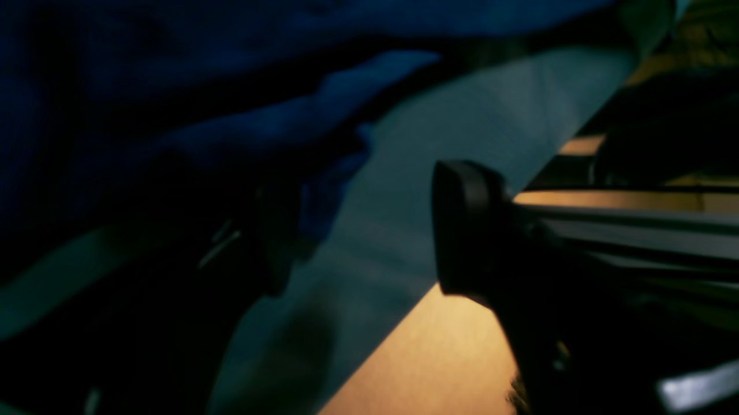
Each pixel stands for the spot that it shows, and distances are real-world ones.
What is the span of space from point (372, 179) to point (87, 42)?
0.106 meters

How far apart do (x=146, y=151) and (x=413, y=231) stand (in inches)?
4.37

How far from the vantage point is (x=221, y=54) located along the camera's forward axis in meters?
0.107

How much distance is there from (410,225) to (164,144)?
0.104 metres

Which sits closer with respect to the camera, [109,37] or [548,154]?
[109,37]

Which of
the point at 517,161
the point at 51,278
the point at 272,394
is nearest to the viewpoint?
the point at 51,278

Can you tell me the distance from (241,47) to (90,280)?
0.092 m

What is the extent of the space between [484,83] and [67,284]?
195 millimetres

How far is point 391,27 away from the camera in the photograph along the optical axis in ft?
0.456

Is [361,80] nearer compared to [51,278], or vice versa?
[51,278]

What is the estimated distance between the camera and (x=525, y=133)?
0.187m

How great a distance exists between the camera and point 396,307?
0.152 m

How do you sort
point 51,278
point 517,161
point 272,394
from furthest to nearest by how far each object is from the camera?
1. point 517,161
2. point 272,394
3. point 51,278

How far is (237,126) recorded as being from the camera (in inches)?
4.57

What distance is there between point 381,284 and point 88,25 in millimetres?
140

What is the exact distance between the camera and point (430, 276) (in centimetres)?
16.0

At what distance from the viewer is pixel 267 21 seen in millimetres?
112

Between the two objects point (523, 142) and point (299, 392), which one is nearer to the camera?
point (299, 392)

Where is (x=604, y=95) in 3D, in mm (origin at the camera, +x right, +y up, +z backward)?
(164, 82, -222)

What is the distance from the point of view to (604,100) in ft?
0.730

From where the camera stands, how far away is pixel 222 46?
107 millimetres

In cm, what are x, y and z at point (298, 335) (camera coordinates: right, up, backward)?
(-3.2, -5.3, -13.2)

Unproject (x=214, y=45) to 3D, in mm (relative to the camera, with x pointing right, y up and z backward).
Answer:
(-55, 56, -106)
